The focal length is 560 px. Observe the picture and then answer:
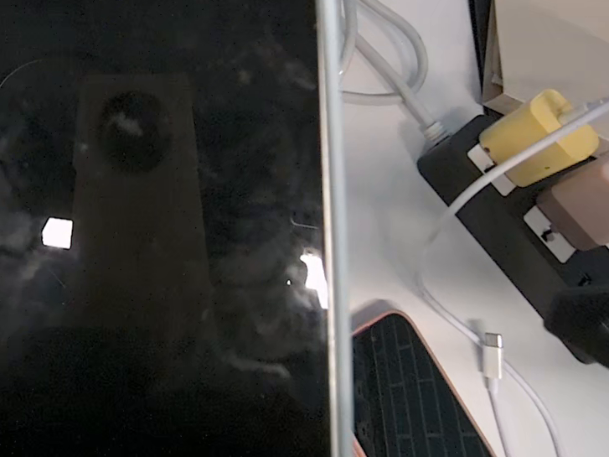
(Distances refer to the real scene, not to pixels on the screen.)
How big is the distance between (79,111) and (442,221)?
0.356 m

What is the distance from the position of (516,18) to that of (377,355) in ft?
0.965

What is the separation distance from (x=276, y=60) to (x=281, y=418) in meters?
0.048

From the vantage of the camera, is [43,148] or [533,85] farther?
[533,85]

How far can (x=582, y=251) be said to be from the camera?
0.424 meters

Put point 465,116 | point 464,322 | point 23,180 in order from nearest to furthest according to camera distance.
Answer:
point 23,180
point 464,322
point 465,116

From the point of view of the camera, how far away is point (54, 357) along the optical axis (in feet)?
0.252

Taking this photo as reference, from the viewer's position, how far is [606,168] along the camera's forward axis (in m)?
0.390

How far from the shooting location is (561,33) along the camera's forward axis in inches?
20.61

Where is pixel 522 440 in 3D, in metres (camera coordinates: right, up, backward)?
(0.115, -0.113, -0.400)

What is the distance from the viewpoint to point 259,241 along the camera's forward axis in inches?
3.17

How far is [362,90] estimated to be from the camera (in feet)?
1.436

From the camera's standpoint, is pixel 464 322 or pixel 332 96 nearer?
pixel 332 96

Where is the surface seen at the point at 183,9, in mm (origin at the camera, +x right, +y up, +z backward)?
(-16, 27, -72)

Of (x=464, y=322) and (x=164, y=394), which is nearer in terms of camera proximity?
(x=164, y=394)

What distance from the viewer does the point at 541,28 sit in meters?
0.516

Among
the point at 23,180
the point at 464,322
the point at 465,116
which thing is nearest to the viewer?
the point at 23,180

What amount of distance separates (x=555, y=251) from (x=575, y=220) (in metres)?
0.021

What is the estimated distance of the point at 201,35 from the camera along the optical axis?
74 millimetres

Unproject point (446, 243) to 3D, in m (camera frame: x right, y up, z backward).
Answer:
(0.084, -0.008, -0.424)

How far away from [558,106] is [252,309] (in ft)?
1.152

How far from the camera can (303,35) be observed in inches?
3.02

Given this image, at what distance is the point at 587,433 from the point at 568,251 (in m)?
0.102
